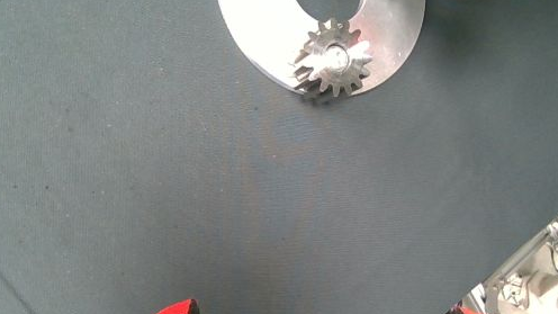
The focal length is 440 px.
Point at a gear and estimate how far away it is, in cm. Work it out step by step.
Position in the image: (333, 57)
Edges: (333, 18), (333, 95)
Size in pixels = 95 - 18 = 77 px
Actual size: about 4.2 cm
Depth = focal length * actual size / size in pixels = 440 * 4.2 / 77 = 24.0 cm
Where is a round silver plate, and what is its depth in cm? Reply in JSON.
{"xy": [266, 18], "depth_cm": 25.1}
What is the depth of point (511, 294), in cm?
121.5
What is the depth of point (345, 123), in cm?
27.9
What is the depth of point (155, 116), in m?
0.240
